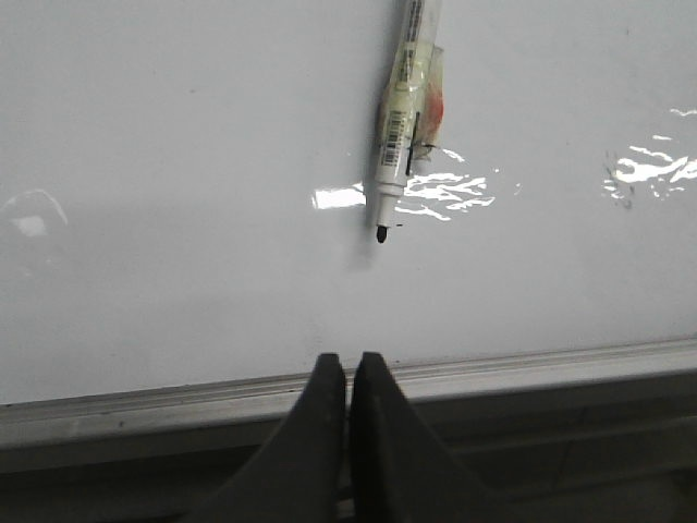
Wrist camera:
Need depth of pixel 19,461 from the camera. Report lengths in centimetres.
23.1 cm
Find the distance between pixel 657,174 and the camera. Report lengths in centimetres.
27.3 cm
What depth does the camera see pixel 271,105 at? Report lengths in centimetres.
24.4 cm
